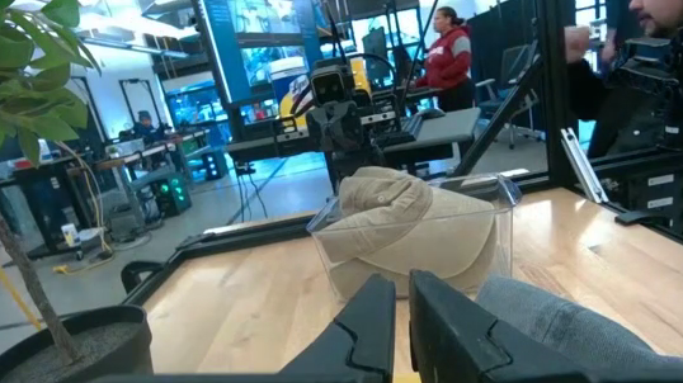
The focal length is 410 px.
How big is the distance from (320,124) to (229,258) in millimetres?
369

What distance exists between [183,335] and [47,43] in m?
0.36

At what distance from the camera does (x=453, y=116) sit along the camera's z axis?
153.4cm

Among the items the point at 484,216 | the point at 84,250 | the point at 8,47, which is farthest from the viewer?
the point at 84,250

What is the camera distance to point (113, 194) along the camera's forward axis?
191.70 inches

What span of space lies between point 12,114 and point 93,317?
19.3cm

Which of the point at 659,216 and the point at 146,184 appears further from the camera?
the point at 146,184

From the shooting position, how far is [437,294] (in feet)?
0.28

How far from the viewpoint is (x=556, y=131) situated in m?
0.73

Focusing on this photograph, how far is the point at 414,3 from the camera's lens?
4214 millimetres

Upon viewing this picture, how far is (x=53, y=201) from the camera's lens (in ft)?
15.22

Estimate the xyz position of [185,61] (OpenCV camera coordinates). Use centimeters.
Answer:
(-192.6, -161.2, 524.2)

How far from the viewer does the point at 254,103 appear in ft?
4.54

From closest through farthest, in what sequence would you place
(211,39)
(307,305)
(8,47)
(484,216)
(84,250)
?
1. (8,47)
2. (484,216)
3. (307,305)
4. (211,39)
5. (84,250)

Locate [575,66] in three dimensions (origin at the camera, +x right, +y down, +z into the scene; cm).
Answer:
(41.7, -22.2, 71.9)

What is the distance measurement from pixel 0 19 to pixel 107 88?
5.38 meters

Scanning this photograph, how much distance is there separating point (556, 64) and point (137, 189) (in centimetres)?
499.8

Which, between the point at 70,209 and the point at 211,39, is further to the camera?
the point at 70,209

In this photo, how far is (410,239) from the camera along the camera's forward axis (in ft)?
1.52

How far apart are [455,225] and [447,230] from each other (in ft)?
0.03

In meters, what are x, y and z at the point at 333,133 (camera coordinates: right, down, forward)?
(-0.010, -0.075, 0.541)

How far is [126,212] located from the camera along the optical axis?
473.8 centimetres

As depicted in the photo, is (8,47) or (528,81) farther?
(528,81)
